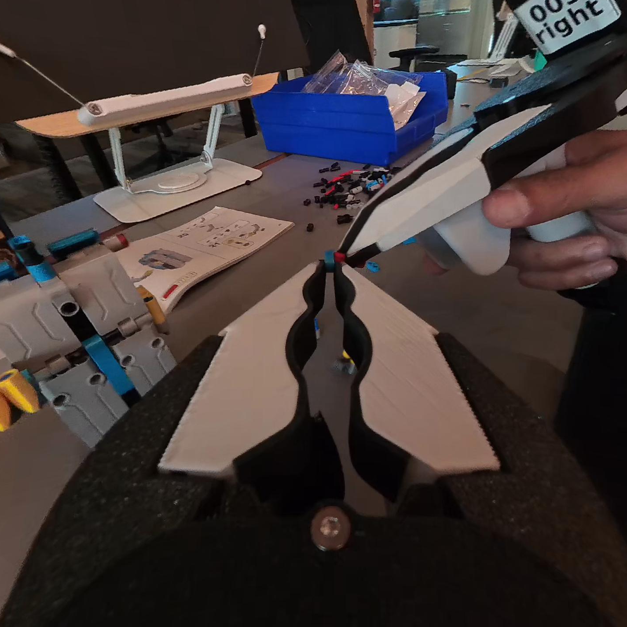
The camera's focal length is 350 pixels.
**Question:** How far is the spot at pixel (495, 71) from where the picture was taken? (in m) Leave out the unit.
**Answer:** 1.136

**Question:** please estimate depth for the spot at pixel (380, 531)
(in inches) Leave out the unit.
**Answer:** 2.1

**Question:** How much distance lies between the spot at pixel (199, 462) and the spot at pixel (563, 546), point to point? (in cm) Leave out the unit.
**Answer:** 6.0

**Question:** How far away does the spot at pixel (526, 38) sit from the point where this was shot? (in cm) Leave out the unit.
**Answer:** 201.7

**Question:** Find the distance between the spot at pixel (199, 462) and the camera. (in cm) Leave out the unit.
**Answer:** 6.7

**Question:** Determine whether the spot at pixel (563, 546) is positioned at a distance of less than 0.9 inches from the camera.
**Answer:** No

